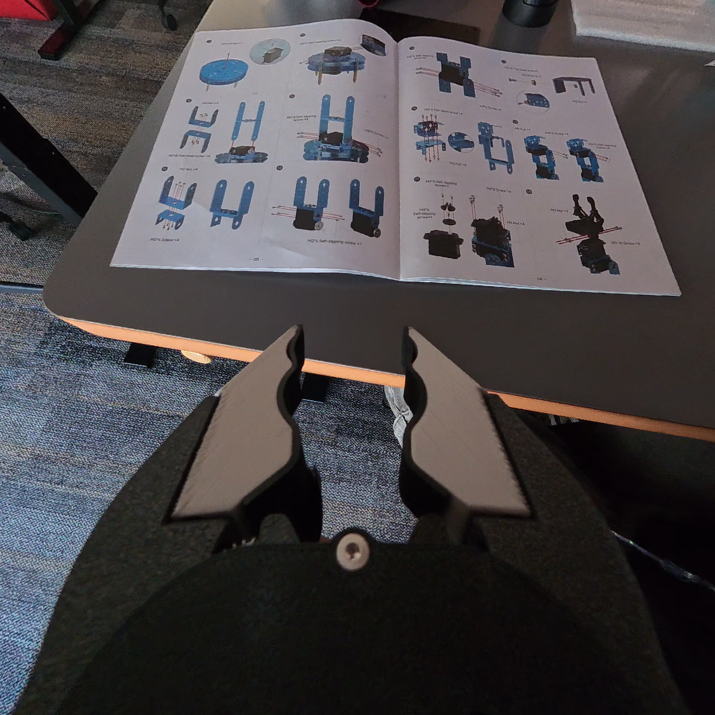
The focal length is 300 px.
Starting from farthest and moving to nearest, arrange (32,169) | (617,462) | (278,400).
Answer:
(32,169)
(617,462)
(278,400)

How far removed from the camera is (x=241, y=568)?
0.161 ft

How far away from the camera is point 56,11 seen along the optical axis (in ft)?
5.072

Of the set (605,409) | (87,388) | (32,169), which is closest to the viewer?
(605,409)

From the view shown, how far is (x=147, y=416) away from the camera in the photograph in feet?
3.004

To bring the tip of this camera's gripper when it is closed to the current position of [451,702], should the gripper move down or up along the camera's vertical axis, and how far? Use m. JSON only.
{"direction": "down", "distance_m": 0.057}

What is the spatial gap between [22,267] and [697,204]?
171.1 centimetres

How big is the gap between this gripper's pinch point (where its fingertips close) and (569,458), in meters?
0.373

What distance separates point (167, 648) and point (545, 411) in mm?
237

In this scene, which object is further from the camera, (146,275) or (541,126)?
(541,126)

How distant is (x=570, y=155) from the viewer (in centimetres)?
26.8

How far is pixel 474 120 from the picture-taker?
0.274m

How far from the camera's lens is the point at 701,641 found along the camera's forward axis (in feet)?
0.738

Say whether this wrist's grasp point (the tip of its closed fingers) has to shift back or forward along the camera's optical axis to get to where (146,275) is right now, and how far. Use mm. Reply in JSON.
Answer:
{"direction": "forward", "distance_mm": 62}

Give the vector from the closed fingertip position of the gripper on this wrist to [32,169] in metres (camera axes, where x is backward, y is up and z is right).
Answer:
(-0.420, 0.344, -0.621)

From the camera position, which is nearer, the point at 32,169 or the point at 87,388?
the point at 32,169

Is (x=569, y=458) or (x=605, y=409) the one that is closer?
(x=605, y=409)

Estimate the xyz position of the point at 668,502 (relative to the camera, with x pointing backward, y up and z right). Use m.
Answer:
(-0.309, -0.149, 0.320)

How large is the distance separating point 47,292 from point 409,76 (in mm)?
358

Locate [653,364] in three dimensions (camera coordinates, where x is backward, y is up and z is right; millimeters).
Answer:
(-206, -5, 203)

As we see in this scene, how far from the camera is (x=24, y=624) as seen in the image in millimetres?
746

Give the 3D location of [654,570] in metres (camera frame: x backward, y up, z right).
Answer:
(-0.261, -0.185, 0.258)

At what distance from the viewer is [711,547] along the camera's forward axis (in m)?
0.256

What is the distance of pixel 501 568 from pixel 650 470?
16.48 inches

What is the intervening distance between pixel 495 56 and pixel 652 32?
18.7 cm

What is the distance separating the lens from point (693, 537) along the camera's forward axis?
26.6 centimetres

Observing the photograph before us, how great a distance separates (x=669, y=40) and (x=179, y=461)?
0.591 metres
